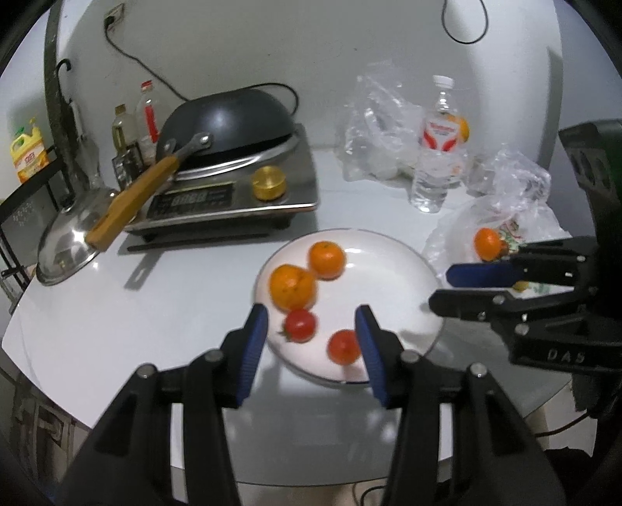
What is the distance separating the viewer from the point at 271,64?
0.479 metres

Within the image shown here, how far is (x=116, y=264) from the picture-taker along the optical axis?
0.960 ft

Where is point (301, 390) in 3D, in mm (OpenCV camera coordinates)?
(-6, 112, 168)

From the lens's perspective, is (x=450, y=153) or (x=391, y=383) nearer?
(x=391, y=383)

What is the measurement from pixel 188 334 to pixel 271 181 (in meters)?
0.184

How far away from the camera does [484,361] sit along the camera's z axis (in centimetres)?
16.5

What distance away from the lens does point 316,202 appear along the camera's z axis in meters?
0.266

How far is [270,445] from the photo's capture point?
0.132m

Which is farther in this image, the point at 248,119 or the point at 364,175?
the point at 364,175

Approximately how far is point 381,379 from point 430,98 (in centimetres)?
75.1

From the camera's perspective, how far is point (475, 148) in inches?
24.24

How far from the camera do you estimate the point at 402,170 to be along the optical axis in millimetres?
434

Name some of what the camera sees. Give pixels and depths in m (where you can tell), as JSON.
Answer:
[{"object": "induction cooker", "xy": [233, 195], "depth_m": 0.275}, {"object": "water bottle", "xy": [437, 156]}, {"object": "upturned wok", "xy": [229, 117], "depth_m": 0.335}]

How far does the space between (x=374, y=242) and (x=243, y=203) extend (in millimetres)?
158

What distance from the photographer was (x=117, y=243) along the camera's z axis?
1.097 ft

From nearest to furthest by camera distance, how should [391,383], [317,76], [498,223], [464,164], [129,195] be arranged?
[391,383] → [129,195] → [498,223] → [464,164] → [317,76]

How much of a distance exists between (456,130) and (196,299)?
418 mm

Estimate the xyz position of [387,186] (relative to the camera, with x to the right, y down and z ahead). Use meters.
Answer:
(0.154, -0.128, 0.437)
